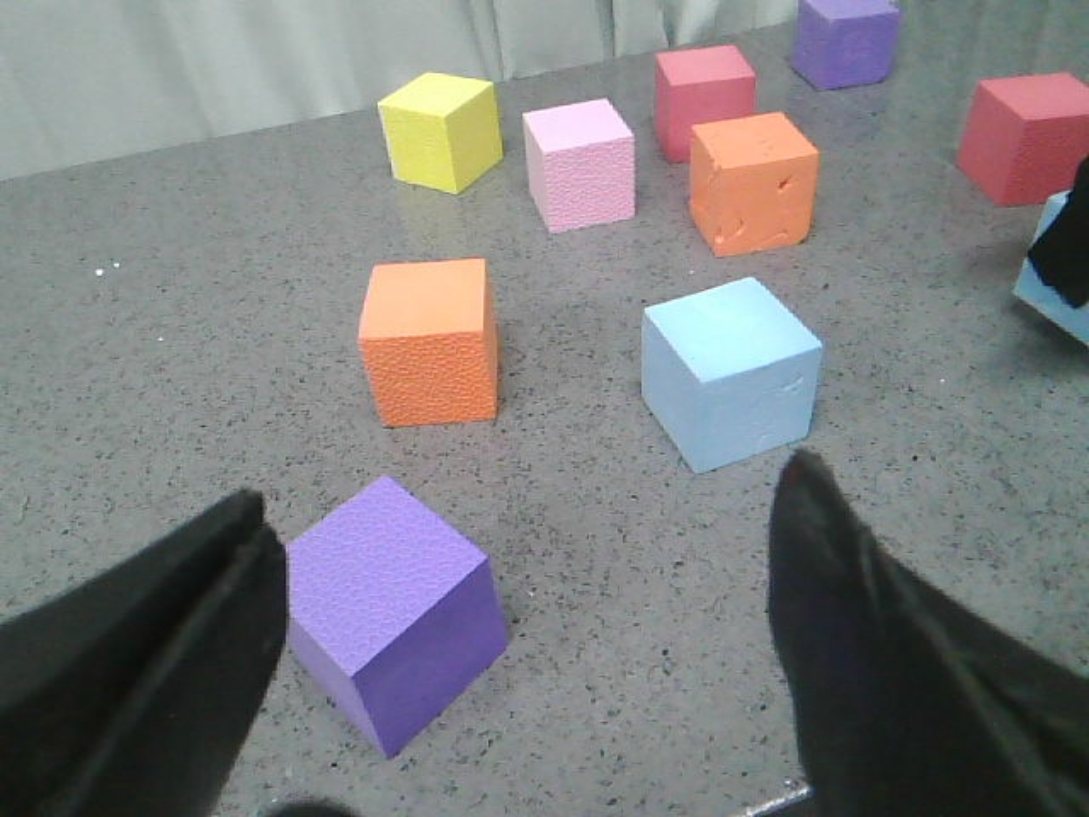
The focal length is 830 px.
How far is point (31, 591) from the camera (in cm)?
37.0
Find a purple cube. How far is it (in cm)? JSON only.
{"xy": [395, 628], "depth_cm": 27.4}
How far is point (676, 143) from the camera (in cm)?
60.8
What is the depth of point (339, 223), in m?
0.59
